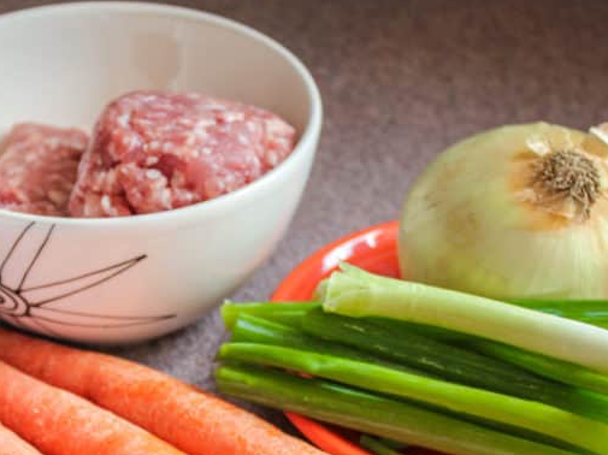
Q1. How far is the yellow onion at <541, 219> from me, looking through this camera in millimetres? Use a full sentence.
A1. The z-distance from the camera to the yellow onion at <541, 219> is 488 mm.

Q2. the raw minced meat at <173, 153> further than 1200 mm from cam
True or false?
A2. false

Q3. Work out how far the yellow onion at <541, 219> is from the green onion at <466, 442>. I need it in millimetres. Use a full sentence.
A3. A straight line from the yellow onion at <541, 219> to the green onion at <466, 442> would be 68 mm long.

